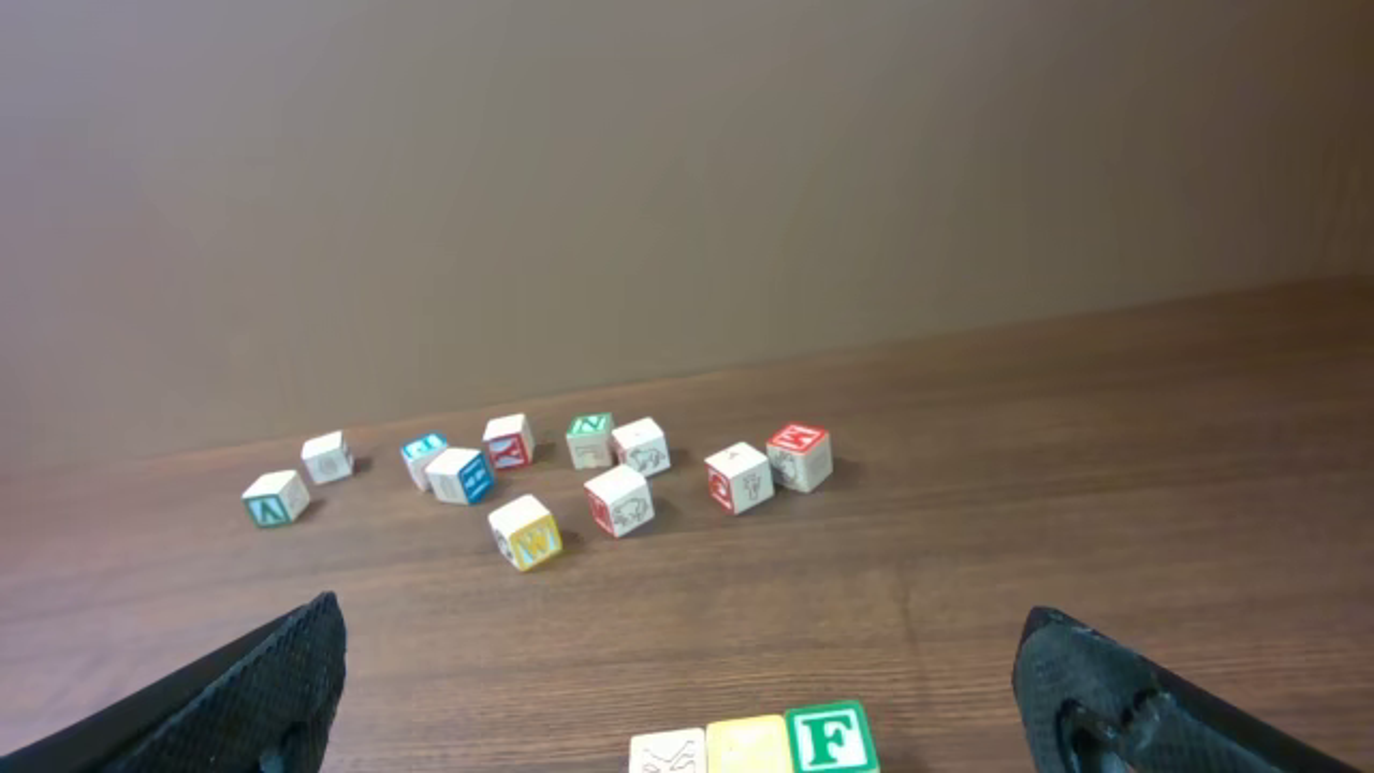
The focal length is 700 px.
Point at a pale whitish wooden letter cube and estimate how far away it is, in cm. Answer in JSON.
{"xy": [737, 469], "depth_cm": 42.8}
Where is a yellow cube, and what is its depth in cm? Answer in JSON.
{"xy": [746, 741], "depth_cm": 25.6}
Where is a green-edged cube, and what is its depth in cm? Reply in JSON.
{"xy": [827, 728], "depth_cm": 25.5}
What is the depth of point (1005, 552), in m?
0.36
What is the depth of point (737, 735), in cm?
25.9
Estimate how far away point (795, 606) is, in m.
0.35
